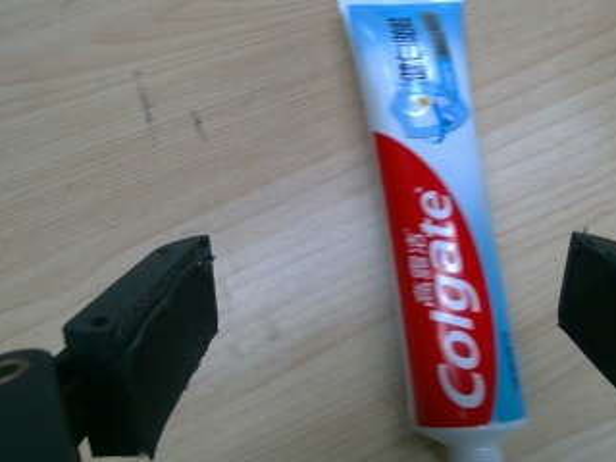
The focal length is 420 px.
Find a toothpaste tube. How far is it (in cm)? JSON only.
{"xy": [405, 33], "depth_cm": 17.8}
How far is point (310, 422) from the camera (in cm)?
16.1
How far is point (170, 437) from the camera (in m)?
0.161
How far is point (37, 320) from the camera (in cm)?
17.4
